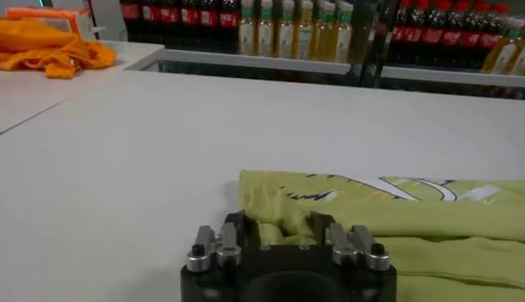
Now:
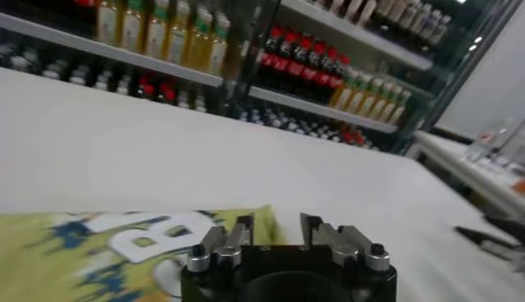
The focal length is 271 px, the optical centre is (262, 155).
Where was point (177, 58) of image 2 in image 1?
[305, 54]
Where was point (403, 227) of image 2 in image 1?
out of view
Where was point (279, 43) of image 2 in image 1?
[409, 13]
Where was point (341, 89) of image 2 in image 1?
[500, 47]
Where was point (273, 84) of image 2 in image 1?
[406, 59]
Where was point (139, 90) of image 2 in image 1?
hidden
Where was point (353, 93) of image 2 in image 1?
[518, 49]
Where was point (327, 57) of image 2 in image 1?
[474, 12]
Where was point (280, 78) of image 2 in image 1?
[415, 50]
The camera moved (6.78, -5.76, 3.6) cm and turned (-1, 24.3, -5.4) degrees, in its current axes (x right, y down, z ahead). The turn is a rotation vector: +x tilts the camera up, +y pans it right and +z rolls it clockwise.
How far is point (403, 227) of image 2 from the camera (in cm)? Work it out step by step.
Match in image 1: out of view, so can't triangulate
Estimated depth ≈ 47.6 cm
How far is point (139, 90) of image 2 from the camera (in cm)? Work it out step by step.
Match in image 1: hidden, so can't triangulate
Estimated depth ≈ 99.4 cm
